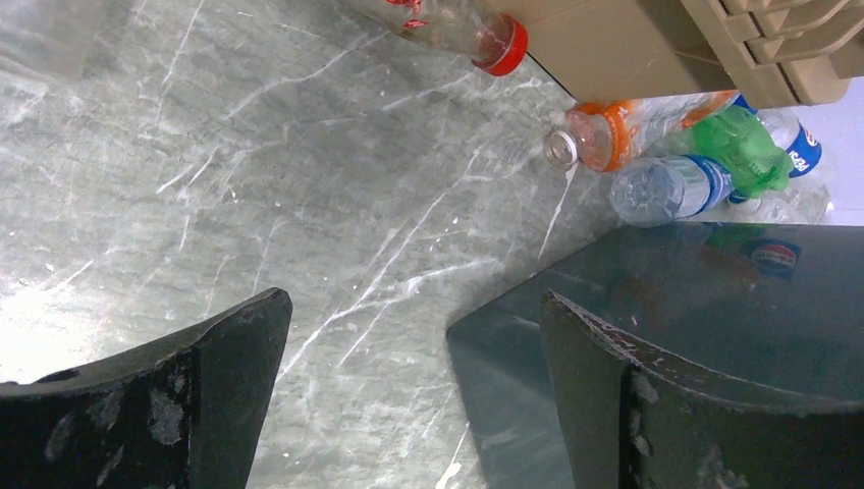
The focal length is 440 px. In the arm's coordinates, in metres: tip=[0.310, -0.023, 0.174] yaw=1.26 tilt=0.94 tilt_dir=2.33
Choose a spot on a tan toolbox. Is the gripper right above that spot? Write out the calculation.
Tan toolbox: at (619, 48)
Spot straight below the gripper: (284, 251)
Offset right in the image ≈ 0.202 m
Offset up in the image ≈ 0.140 m
Image right, in the arm's axes = (cos(yaw), sin(yaw)) = (cos(1.26), sin(1.26)) = (0.306, 0.952)
Image up, in the arm's axes = (-sin(yaw), cos(yaw)) = (-0.952, 0.306)
Move = offset right · image right + offset up · image up = 0.202 · (0.306, 0.952) + 0.140 · (-0.952, 0.306) = (-0.071, 0.235) m
Target = tip + move = (0.310, -0.023) + (-0.071, 0.235) = (0.239, 0.212) m
Length of the move = √((-0.071)² + 0.235²) = 0.245 m
Lined up (within 0.02 m)? 0.245 ≥ 0.02, so no
